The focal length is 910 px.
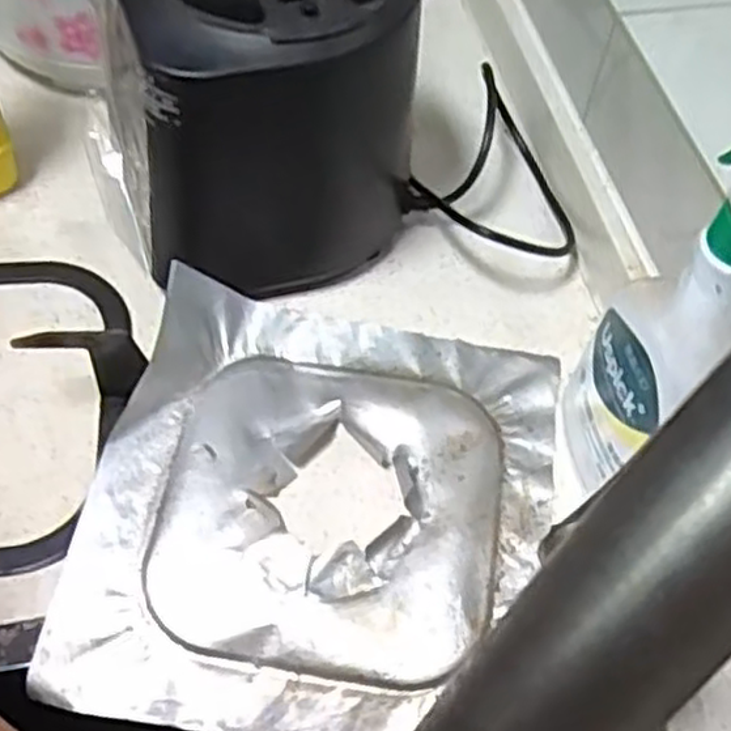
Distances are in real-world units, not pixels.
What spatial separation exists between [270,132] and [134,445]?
0.20 metres

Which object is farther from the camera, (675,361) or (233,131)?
(233,131)

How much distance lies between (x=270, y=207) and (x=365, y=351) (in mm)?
109

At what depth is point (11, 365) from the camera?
56.5cm

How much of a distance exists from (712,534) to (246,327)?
0.49m

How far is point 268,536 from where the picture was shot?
49.4cm

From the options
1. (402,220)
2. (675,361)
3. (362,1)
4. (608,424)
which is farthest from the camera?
(402,220)

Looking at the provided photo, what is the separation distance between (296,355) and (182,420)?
85 millimetres

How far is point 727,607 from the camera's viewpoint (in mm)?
97

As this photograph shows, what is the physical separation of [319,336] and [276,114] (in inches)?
5.92

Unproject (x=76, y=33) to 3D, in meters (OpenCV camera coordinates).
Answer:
(-0.209, -0.240, 0.660)

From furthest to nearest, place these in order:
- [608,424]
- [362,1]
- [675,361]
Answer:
[608,424], [362,1], [675,361]

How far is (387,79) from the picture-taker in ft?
1.70

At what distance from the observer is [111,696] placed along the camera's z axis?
46.4 cm

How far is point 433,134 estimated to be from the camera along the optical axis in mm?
677

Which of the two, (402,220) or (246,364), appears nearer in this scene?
(246,364)

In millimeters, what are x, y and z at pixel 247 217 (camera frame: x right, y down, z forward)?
(-71, -89, 546)

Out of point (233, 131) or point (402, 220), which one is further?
point (402, 220)

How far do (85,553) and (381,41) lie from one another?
1.056ft

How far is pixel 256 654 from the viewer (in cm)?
47.6

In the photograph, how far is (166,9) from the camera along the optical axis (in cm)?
48.0

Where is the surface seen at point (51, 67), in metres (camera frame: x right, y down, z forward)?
(-0.241, -0.229, 0.699)

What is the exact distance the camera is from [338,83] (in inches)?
19.19
